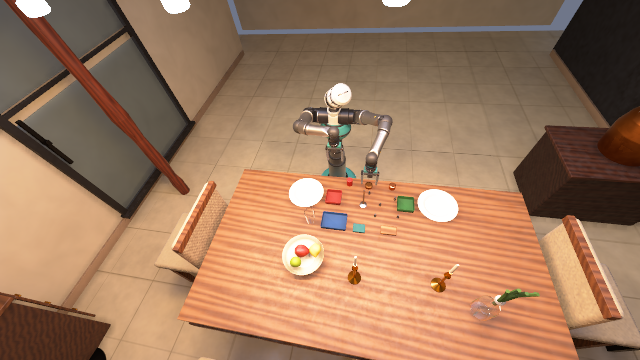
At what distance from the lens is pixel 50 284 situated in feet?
7.14

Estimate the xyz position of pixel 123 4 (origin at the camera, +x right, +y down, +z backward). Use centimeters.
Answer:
(-197.9, -176.7, -258.4)

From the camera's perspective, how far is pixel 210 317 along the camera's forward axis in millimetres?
1458

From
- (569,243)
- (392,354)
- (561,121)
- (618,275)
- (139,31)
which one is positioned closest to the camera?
(392,354)

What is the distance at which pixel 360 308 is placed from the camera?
1.42 metres

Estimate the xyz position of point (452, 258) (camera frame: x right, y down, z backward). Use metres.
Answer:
(0.794, 0.471, -1.538)

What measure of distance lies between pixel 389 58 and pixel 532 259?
389.9cm

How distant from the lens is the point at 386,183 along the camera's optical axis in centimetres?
191.0

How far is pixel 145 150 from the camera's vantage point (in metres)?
2.42

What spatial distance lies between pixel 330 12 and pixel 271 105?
2666 millimetres

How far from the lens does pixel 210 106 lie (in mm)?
4039

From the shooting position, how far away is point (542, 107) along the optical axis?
11.059ft

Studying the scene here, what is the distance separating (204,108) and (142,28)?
126.6 cm

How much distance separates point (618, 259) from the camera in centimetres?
217.6

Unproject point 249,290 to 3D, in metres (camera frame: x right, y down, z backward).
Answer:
(-0.420, 0.658, -1.529)

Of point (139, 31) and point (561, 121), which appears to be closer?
point (139, 31)

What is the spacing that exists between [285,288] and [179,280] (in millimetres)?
1447

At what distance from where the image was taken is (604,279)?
1.19 metres

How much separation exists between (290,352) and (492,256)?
5.233 feet

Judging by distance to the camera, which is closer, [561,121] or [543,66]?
[561,121]

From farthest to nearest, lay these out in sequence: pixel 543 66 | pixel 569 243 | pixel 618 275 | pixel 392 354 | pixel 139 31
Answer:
1. pixel 543 66
2. pixel 139 31
3. pixel 618 275
4. pixel 569 243
5. pixel 392 354

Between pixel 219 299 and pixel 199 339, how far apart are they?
913 millimetres

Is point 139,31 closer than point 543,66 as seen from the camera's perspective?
Yes
